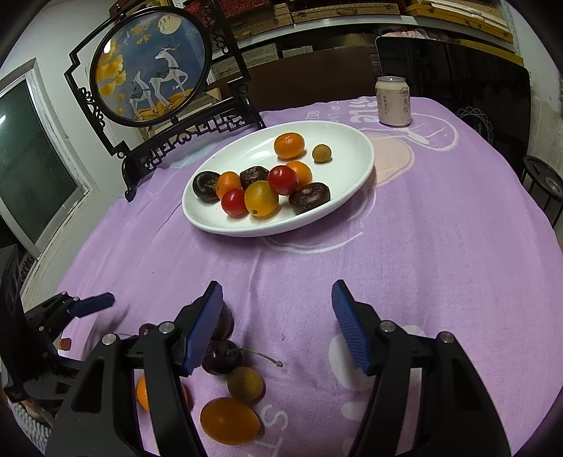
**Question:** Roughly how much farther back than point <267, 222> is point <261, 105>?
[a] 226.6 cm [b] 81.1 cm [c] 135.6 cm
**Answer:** b

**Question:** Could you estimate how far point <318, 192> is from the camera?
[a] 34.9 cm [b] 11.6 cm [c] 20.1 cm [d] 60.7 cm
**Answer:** c

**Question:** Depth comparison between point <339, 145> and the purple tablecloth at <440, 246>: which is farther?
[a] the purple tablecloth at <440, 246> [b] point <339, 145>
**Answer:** b

